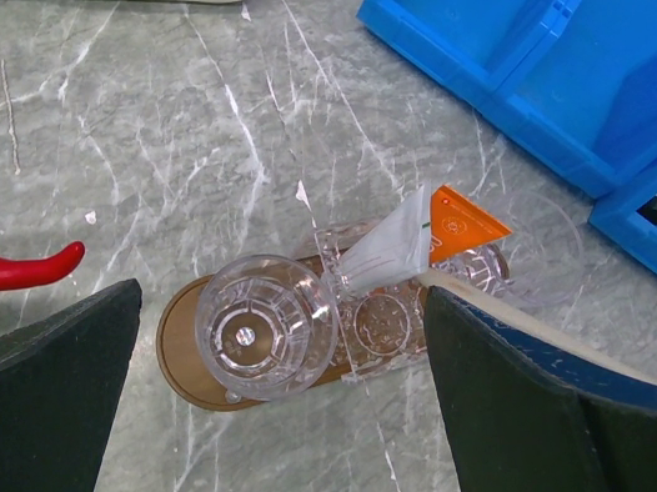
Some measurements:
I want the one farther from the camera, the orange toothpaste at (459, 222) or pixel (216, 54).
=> pixel (216, 54)
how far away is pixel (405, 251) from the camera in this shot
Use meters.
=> 0.249 meters
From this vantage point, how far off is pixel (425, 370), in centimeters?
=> 42.7 centimeters
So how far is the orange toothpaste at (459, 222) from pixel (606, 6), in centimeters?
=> 45.5 centimeters
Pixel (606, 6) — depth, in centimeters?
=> 56.6 centimeters
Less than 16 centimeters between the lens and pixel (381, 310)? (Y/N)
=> N
